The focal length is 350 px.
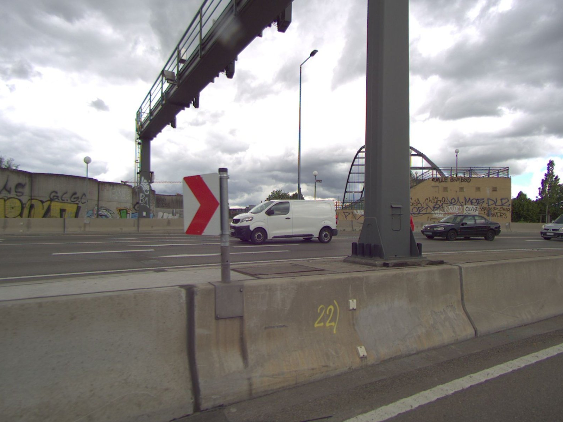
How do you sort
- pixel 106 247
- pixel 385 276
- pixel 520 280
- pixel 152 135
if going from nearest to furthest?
pixel 385 276, pixel 520 280, pixel 106 247, pixel 152 135

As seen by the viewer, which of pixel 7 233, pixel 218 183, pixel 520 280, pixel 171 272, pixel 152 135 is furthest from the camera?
pixel 152 135

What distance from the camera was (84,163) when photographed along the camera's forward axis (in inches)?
872

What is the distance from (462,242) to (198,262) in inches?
523

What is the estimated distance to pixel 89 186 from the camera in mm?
24711

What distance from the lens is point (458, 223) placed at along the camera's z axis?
19330mm

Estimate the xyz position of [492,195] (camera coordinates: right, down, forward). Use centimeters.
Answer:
(1832, -127, 3107)

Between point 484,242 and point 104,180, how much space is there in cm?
2586

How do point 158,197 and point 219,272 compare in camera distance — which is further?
point 158,197

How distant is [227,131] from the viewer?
110 inches

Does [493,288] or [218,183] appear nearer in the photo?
[218,183]

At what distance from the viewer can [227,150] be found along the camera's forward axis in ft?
9.87

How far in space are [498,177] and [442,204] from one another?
5.19 metres

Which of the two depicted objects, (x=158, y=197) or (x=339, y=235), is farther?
(x=158, y=197)

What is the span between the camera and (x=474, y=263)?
4.71 m

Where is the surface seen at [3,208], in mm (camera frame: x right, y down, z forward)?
(-16765, -127, 20131)

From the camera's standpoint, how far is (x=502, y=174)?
3101 centimetres

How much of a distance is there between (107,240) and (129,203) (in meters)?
17.0

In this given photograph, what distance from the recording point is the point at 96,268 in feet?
25.6

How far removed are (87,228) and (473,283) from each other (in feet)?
58.4

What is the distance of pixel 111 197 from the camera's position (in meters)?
27.2

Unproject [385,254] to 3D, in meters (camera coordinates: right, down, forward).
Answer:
(1.36, 0.55, 4.60)

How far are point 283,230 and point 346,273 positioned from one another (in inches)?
448
